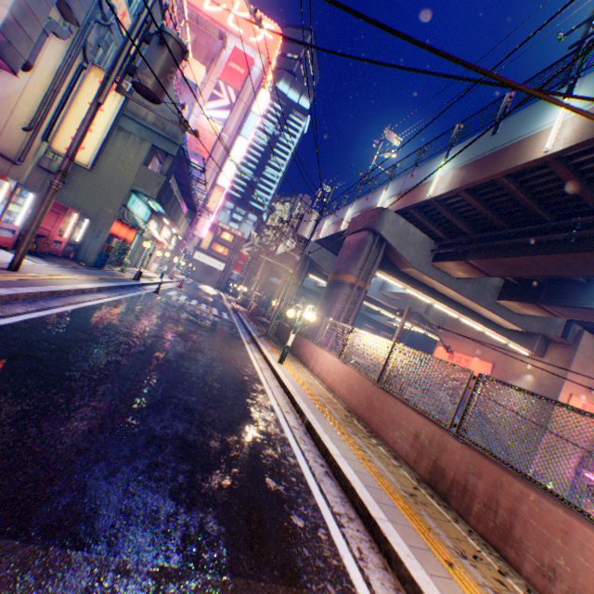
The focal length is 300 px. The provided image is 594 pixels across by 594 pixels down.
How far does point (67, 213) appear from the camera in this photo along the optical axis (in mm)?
11664

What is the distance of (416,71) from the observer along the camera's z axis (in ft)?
13.9

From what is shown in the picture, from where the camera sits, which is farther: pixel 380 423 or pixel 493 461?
pixel 380 423

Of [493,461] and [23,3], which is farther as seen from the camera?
[23,3]

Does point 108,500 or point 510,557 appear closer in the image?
point 108,500

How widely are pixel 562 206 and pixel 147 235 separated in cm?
1945

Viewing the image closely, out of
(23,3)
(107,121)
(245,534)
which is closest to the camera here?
(245,534)

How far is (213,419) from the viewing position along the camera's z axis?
4.80 metres

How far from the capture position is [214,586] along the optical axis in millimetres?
2215

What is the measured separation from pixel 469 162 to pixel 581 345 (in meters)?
17.6

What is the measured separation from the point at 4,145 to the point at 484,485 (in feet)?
46.9

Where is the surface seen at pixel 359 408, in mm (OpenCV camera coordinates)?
(1699, 3033, 8055)

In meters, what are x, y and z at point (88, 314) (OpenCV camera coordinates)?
(-5.15, 0.42, 7.34)

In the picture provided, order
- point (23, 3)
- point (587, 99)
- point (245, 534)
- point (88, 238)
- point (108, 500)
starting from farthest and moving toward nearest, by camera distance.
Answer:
point (88, 238), point (23, 3), point (587, 99), point (245, 534), point (108, 500)

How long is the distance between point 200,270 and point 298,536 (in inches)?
2375

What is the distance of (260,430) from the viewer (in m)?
5.16

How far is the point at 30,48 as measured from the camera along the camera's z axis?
25.1 feet

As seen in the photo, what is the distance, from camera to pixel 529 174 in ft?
34.0

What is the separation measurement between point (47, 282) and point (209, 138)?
32079 mm

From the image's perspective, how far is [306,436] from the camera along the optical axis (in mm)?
5742

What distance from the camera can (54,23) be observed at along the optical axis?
838 cm

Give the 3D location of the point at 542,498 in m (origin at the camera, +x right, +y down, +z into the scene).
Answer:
(3.19, 2.62, 3.86)

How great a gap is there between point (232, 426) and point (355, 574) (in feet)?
8.51
